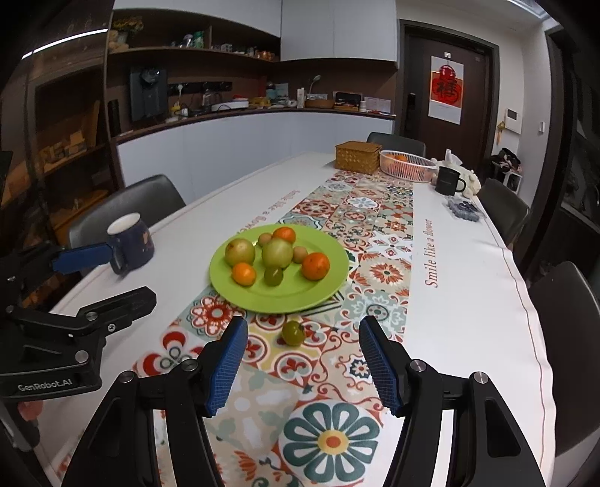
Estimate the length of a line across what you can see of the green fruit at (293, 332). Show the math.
Actual size ~ 2.9 cm
Opposite edges: (293, 320), (293, 345)
Size in pixels = 345 - 320 = 25 px
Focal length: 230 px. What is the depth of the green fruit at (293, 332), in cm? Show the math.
Depth = focal length * actual size / size in pixels = 230 * 2.9 / 25 = 26.7 cm
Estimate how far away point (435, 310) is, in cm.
30.0
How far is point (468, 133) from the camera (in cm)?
158.1
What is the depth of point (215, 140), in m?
1.170
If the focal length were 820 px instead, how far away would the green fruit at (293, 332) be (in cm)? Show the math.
Depth = focal length * actual size / size in pixels = 820 * 2.9 / 25 = 95.1 cm
